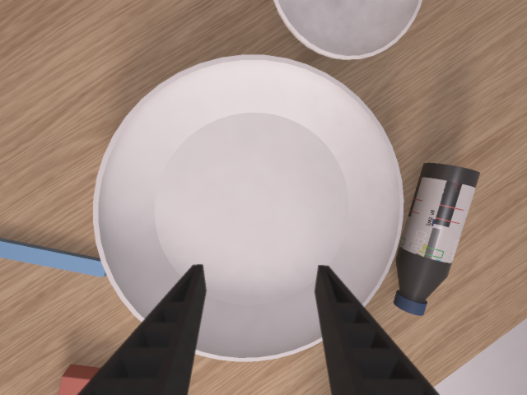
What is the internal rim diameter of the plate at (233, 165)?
27.2 centimeters
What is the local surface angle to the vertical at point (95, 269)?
90°
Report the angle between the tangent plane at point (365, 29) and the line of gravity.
59°
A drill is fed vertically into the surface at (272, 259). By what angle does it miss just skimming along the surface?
90°
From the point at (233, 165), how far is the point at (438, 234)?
20.6 centimeters
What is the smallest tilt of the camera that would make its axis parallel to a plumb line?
12°
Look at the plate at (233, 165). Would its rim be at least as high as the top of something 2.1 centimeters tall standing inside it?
yes
